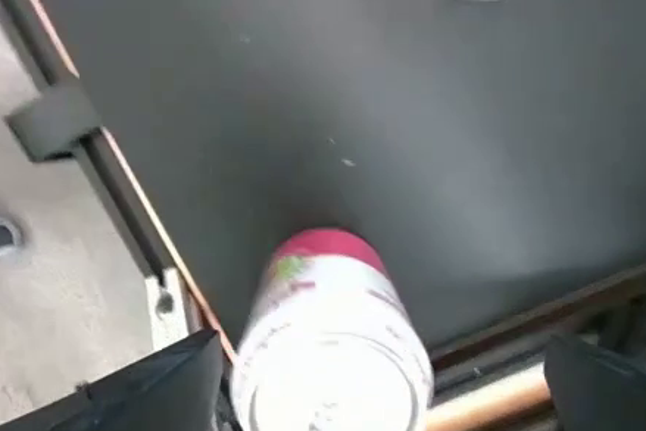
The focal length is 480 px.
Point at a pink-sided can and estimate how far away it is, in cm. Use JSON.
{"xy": [331, 364], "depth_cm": 13.8}
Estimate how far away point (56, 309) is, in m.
1.110
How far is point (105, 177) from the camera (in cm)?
23.6
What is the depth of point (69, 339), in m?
1.130
